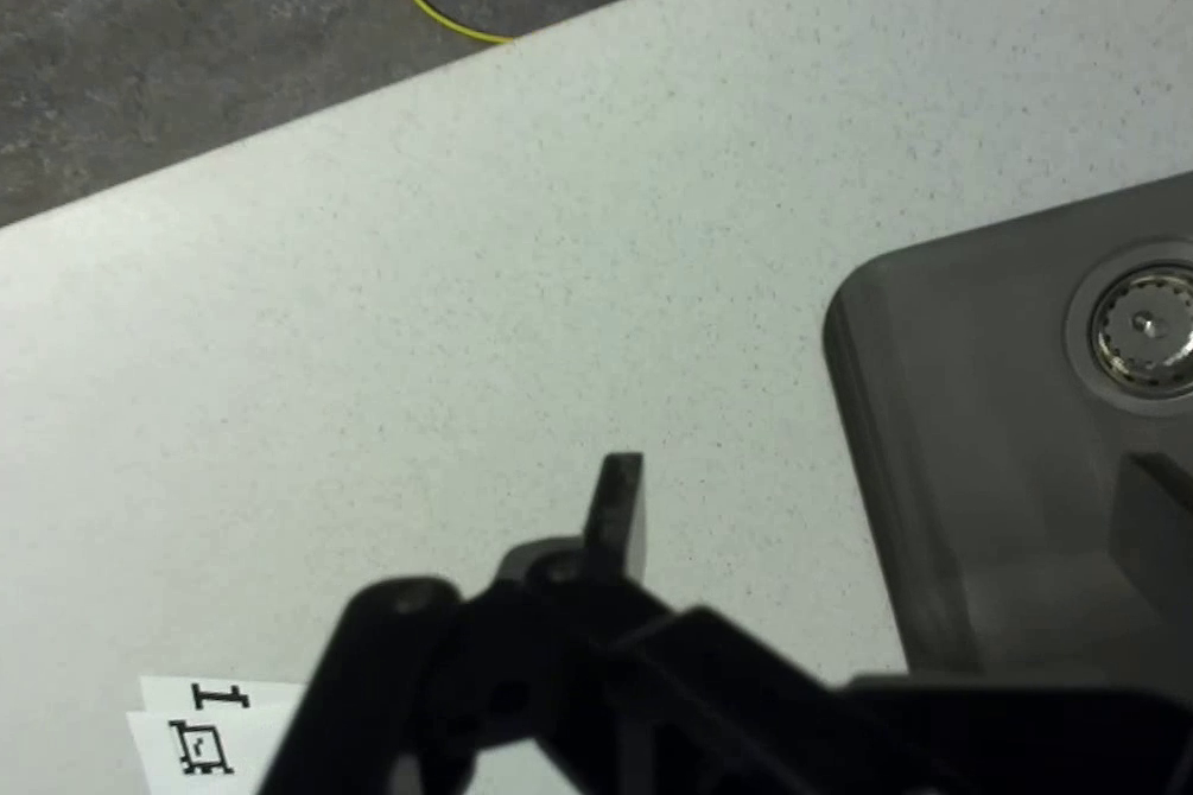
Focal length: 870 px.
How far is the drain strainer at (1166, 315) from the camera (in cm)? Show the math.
Real size ≈ 11.1 cm
Edges: (1166, 241), (1166, 414)
Size in the image = 414 − 241 = 173 px
Depth = focal length × real size / size in the image = 870 × 11.1 / 173 = 55.8 cm
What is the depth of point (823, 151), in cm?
41.4
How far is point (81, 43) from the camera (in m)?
1.56
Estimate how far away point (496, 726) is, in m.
0.12
